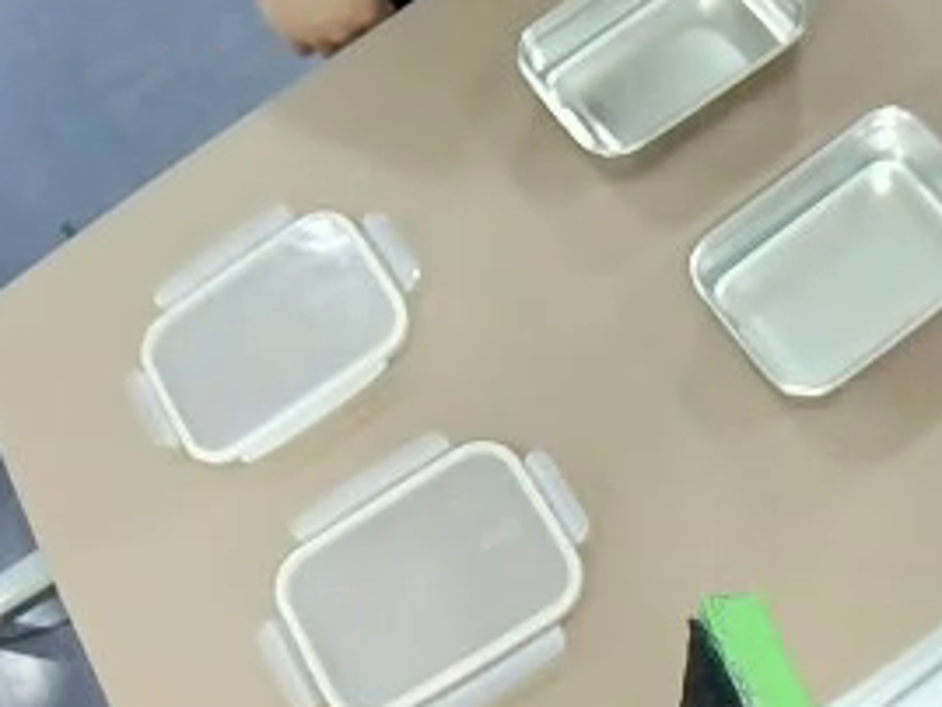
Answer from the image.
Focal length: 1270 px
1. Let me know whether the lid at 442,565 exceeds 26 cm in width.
nope
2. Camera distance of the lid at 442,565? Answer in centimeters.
81.2 cm
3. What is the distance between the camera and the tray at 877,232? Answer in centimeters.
79.1 cm
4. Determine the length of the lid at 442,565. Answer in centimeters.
20.8 cm
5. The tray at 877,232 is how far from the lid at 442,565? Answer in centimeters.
36.2 cm
